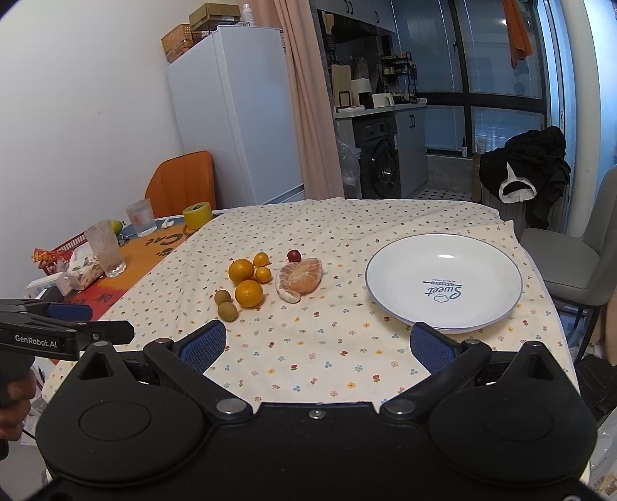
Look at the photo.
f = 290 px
[request] How far off is point (490, 230) from the plate at (390, 285) in cm? Reply in plain English.
[reply] The Euclidean distance from the plate at (390, 285) to point (490, 230) measures 24.5 centimetres.
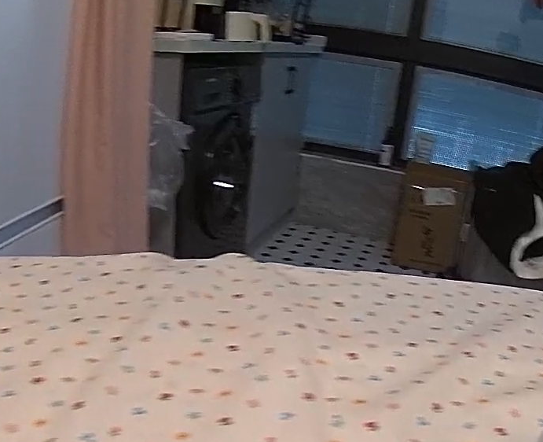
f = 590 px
[request] How far off is point (358, 108) from the flowered cloth at (188, 357) in cm? Reply in plain English.
[reply] The Euclidean distance from the flowered cloth at (188, 357) to point (358, 108) measures 261.4 centimetres.
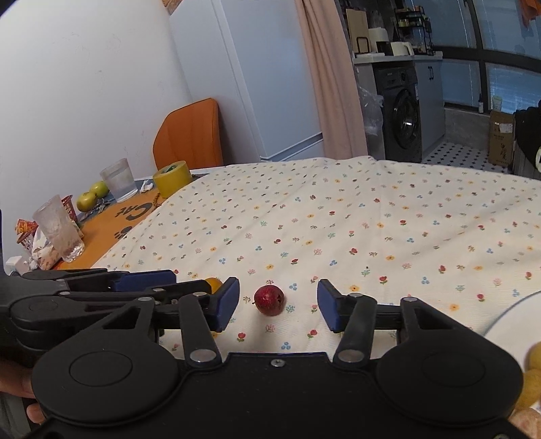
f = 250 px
[request] How far off is point (434, 114) from the small red fruit at (269, 299) in cm? Reply in plain English.
[reply] The Euclidean distance from the small red fruit at (269, 299) to point (434, 114) measures 237.4 centimetres.
